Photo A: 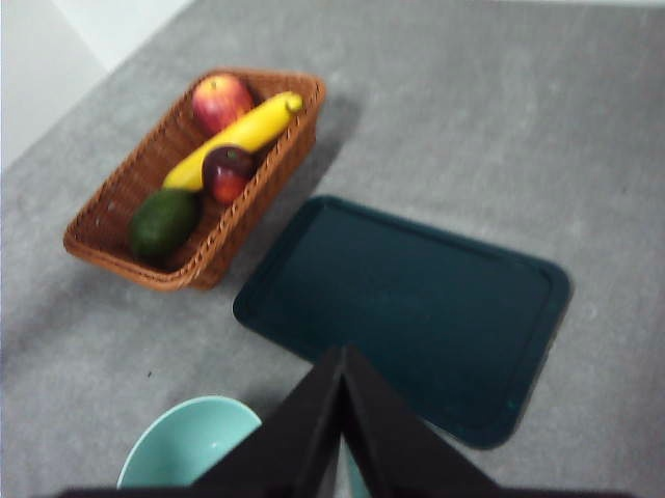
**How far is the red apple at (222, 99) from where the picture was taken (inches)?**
About 21 inches.

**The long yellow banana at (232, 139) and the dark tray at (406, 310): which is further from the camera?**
The long yellow banana.

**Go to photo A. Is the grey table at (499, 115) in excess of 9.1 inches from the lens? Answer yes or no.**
Yes.

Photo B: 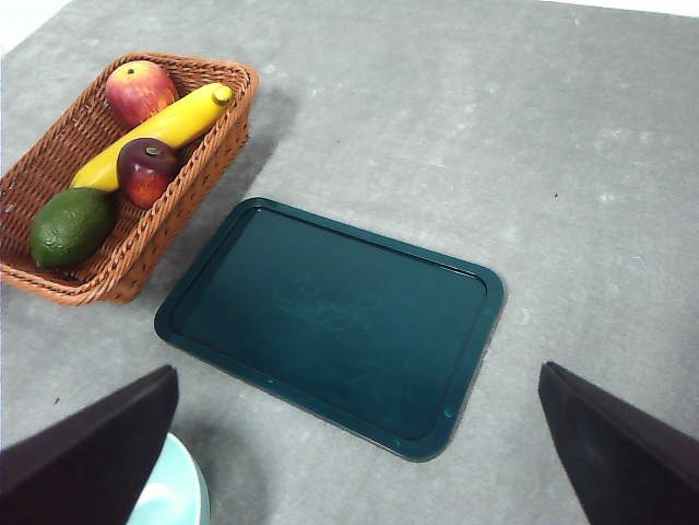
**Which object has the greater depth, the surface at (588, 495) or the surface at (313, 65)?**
The surface at (313, 65).

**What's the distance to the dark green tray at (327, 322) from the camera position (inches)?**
About 16 inches.

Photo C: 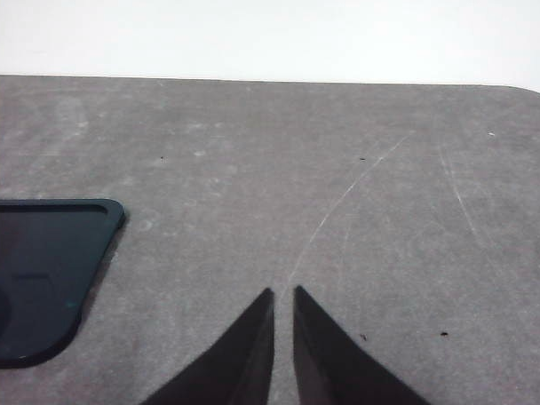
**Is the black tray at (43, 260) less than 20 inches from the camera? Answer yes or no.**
Yes.

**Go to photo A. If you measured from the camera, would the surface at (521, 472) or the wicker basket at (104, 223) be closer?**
The surface at (521, 472).

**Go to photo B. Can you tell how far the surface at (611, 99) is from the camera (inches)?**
About 19 inches.

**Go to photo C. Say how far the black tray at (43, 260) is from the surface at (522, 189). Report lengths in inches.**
About 18 inches.

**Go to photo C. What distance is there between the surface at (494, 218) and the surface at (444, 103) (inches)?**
About 13 inches.

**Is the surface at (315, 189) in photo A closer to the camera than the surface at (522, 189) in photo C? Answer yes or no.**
No.

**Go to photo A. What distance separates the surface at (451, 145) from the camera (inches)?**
About 20 inches.

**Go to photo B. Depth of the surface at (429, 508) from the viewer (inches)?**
About 13 inches.

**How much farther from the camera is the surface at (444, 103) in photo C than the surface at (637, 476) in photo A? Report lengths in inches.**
13 inches.

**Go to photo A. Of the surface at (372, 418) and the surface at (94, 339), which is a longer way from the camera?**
The surface at (94, 339).

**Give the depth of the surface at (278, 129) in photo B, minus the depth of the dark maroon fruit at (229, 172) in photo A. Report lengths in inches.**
3 inches.

